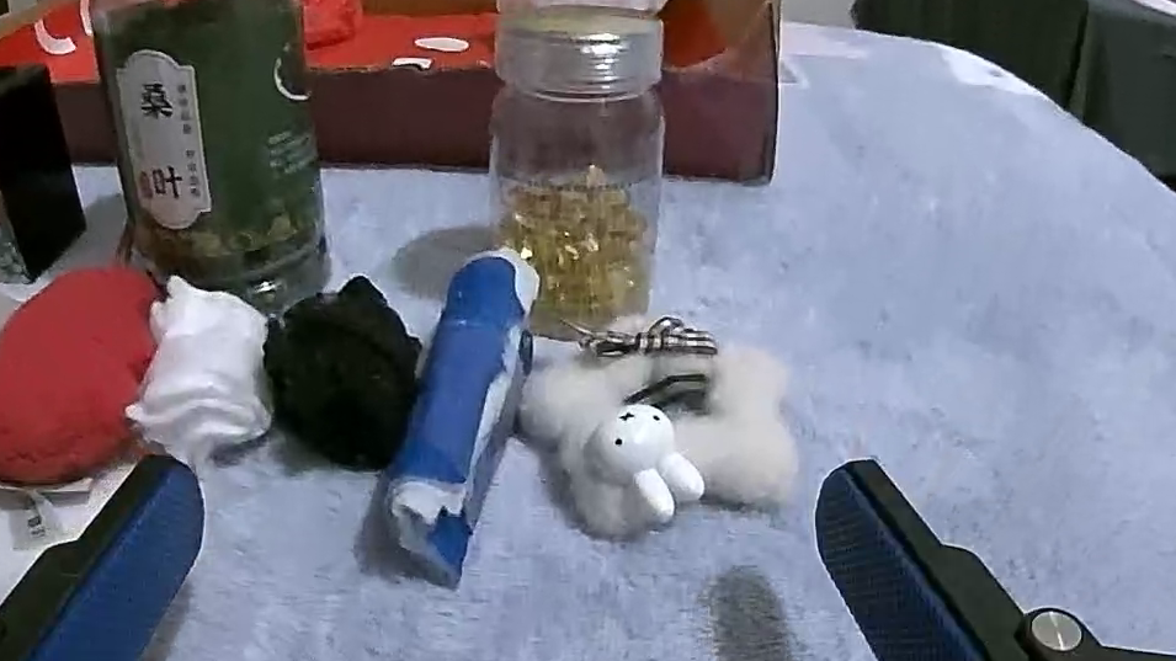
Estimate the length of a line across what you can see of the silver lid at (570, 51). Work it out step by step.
Real span ≈ 3.8 cm
Edge pixels: (495, 51), (661, 51)
Span in the image = 661 - 495 = 166 px
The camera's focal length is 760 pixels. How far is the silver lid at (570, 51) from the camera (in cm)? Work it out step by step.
Distance = focal length · real span / span in the image = 760 · 3.8 / 166 = 17.4 cm
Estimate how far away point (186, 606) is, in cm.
12.0
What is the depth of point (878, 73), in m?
0.40
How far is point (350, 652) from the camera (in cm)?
11.3
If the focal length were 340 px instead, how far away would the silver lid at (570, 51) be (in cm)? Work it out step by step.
Distance = focal length · real span / span in the image = 340 · 3.8 / 166 = 7.8 cm
